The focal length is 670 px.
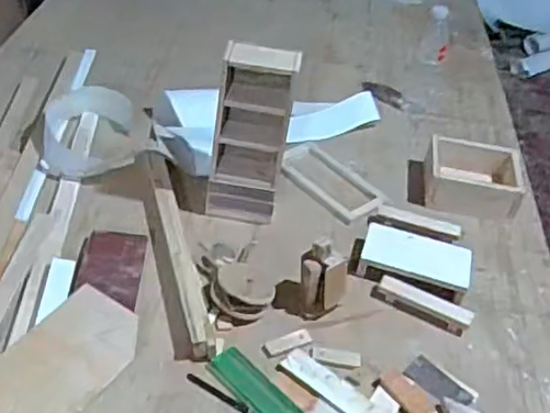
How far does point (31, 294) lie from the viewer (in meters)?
0.92

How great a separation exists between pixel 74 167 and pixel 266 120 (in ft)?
1.22

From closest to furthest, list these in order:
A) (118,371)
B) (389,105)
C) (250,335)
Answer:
(118,371) < (250,335) < (389,105)

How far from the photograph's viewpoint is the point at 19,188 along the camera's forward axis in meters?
1.09

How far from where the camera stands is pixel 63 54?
1.45 metres

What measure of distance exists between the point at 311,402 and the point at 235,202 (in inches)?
14.61

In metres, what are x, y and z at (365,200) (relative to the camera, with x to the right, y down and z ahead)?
(0.163, -0.011, 1.227)

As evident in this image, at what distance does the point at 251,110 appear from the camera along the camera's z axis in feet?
3.33

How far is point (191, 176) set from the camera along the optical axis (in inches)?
45.39

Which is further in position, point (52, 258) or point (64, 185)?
point (64, 185)

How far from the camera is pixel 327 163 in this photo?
1310 mm

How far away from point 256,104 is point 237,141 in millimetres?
74

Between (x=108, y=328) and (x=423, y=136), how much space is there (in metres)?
0.83

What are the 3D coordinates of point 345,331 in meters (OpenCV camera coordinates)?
(0.101, 0.180, 0.974)

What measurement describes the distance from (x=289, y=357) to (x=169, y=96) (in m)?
0.60

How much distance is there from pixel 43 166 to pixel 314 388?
60.6cm

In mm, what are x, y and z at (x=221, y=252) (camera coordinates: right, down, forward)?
(-84, 71, 1039)

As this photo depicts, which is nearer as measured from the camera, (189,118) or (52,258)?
(52,258)

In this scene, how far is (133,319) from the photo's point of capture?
900 mm

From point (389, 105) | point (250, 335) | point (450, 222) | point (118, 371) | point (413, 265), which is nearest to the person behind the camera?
point (118, 371)

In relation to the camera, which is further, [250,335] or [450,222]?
[450,222]

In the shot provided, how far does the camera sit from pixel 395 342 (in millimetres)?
974

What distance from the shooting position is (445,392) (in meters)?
0.91
